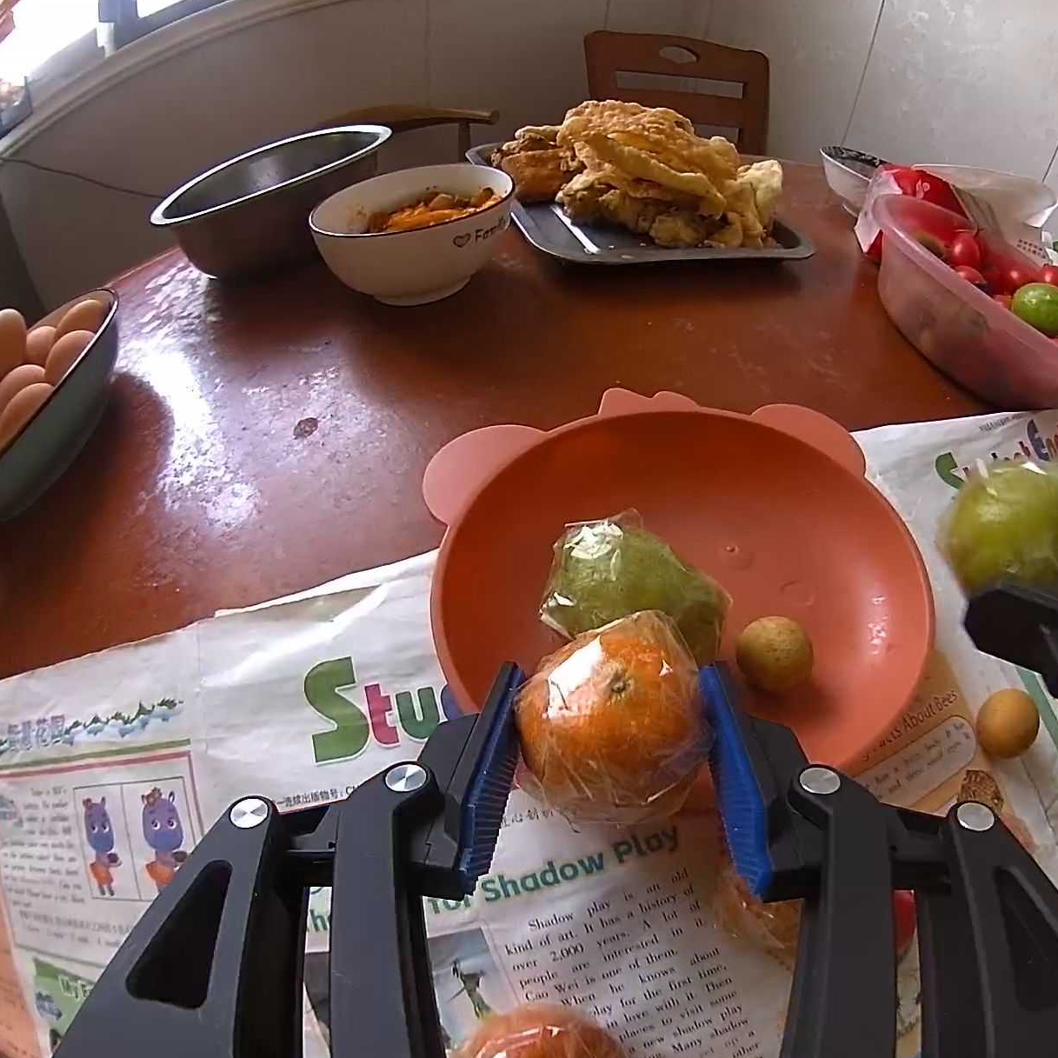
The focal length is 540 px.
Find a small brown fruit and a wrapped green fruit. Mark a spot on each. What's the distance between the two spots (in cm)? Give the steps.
Small brown fruit: at (774, 653), depth ≈ 14.7 cm
Wrapped green fruit: at (628, 583), depth ≈ 12.9 cm
Offset in the image plane ≈ 4.7 cm
Depth offset = 14.7 − 12.9 = 1.8 cm
Distance = √(offset in the image plane² + depth offset²) = √(4.7² + 1.8²) = 5.0 cm
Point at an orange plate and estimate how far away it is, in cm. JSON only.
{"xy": [837, 553], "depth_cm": 18.2}
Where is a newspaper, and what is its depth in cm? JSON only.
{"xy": [176, 779], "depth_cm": 11.8}
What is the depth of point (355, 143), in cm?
29.4
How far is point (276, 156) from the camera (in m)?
0.286
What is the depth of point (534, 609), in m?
0.161
